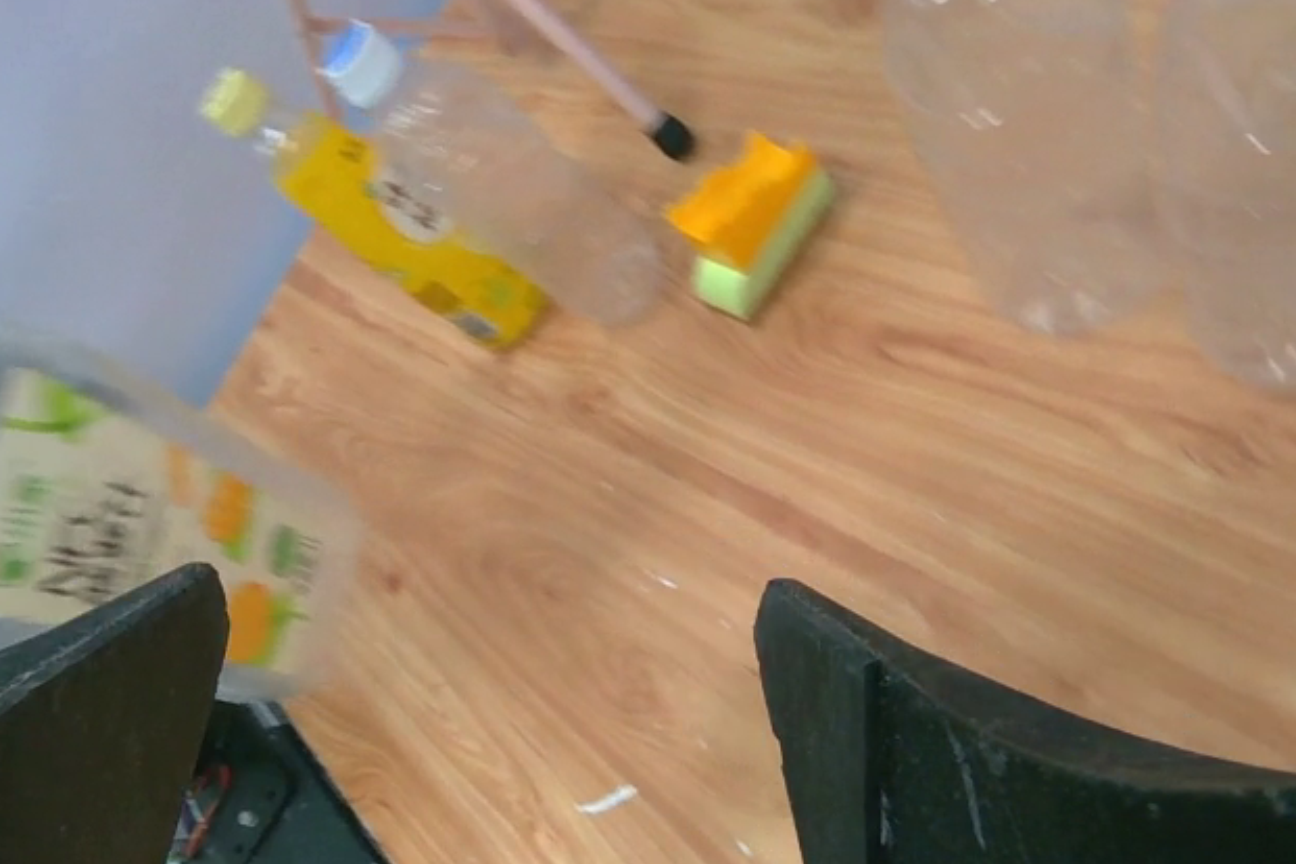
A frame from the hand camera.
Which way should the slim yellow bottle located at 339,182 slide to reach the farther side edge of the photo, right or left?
Right.

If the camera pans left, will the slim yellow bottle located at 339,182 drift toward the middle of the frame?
Yes.

